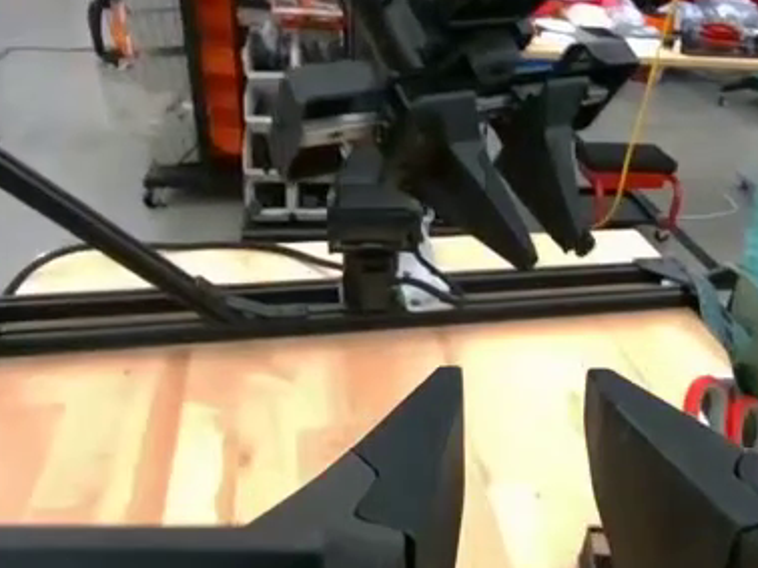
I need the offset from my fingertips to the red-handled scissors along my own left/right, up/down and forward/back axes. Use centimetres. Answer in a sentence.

The fingertips need to go 15.8 centimetres to the right, 15.6 centimetres down and 23.9 centimetres forward.

